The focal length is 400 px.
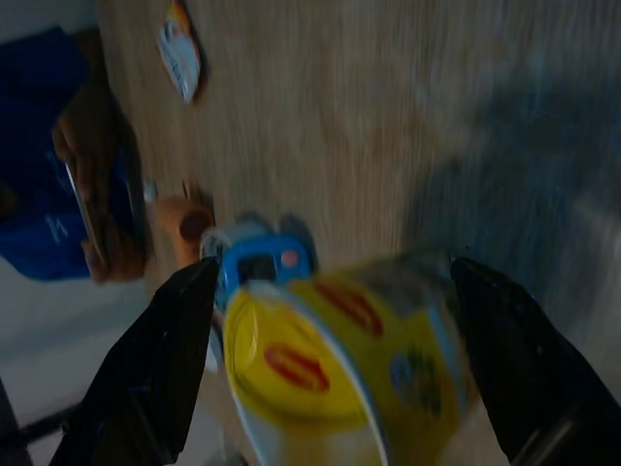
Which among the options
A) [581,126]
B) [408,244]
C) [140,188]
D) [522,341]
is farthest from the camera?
[140,188]

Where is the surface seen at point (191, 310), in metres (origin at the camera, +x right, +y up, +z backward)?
(-0.027, -0.018, -0.087)

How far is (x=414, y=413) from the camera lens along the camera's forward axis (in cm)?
10.3

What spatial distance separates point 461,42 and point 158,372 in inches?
5.62

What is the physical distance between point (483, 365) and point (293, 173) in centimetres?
17.7

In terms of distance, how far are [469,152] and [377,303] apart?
73 mm

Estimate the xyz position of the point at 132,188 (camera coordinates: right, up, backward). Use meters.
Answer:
(-0.255, 0.057, -0.553)

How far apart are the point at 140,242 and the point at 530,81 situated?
56.4cm

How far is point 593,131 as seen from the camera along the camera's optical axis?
4.55 inches

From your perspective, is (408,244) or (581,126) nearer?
(581,126)

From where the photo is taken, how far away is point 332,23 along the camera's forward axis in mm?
191

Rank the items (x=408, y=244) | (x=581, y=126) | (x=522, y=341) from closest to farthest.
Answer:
(x=522, y=341) < (x=581, y=126) < (x=408, y=244)

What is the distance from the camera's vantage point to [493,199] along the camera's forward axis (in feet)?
0.476

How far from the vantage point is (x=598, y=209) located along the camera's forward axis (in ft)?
0.390

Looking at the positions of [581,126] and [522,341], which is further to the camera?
[581,126]

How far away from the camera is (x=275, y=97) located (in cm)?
24.2

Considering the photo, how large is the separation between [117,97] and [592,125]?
0.536m

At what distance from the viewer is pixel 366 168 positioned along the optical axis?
0.194 m

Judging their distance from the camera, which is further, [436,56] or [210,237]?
[210,237]

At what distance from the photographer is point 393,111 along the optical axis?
17.3cm

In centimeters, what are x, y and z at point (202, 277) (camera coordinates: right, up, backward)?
(-2.8, -1.2, -9.8)

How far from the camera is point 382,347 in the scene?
0.104m

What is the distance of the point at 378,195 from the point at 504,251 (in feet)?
0.213
